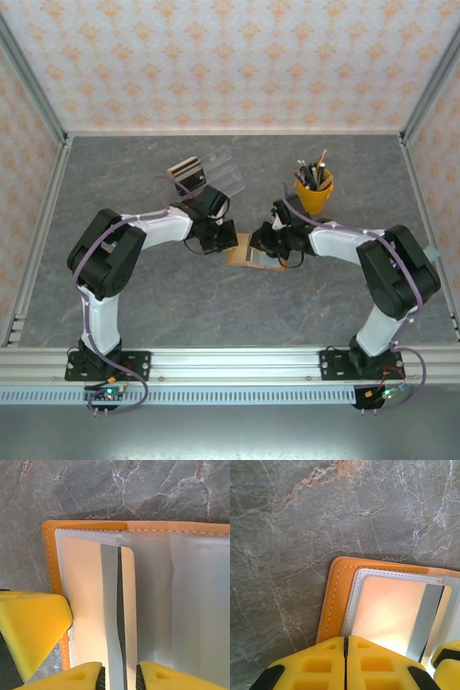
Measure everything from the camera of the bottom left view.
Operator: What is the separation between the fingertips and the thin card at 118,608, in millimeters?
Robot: 23 mm
